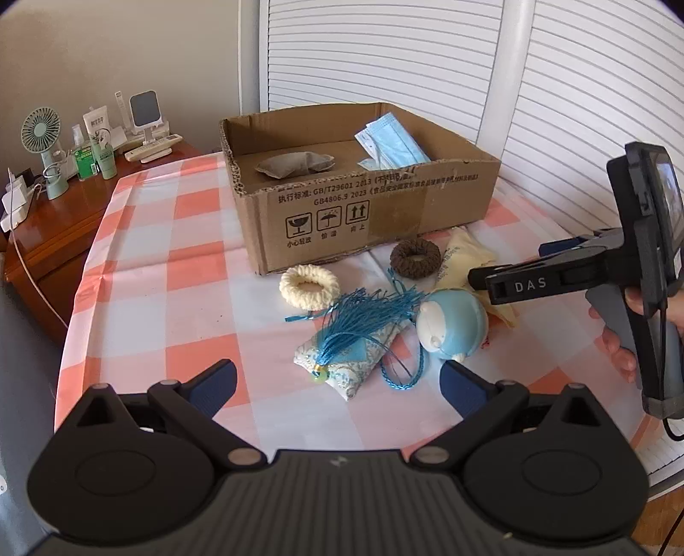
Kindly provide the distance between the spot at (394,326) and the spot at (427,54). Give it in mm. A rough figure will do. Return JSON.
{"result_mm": 560}
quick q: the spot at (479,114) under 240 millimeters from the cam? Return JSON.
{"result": false}
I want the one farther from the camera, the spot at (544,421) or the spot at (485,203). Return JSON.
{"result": "spot at (485,203)"}
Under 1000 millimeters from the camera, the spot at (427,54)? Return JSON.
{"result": true}
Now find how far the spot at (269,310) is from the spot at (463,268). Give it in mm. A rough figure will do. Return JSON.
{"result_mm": 165}
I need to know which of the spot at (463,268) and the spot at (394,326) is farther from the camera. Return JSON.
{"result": "spot at (463,268)"}
